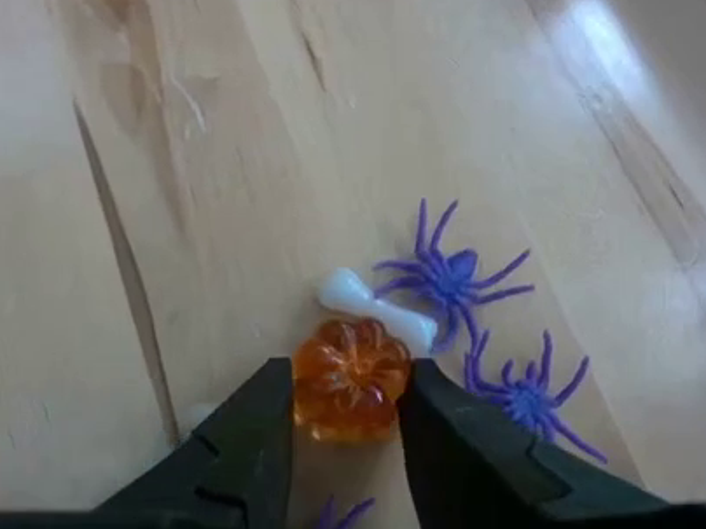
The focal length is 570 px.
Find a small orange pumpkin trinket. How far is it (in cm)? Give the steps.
Pixel: (350, 360)
Edges: (349, 320), (354, 443)
Apparent size = sqrt((354 - 349)^2 + (443 - 320)^2) = 123 px
Actual size: about 2.3 cm
Distance = focal length * actual size / apparent size = 570 * 2.3 / 123 = 10.7 cm
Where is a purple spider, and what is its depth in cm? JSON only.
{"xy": [439, 276], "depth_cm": 12.1}
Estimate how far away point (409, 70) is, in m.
0.14
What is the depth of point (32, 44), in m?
0.12
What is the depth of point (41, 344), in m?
0.11
